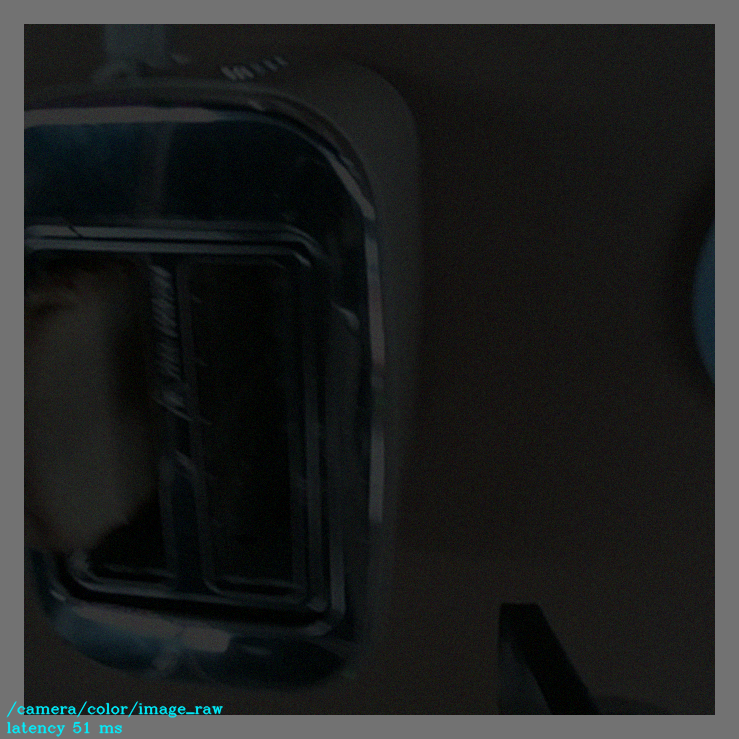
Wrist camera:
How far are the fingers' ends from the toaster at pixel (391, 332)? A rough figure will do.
5 inches
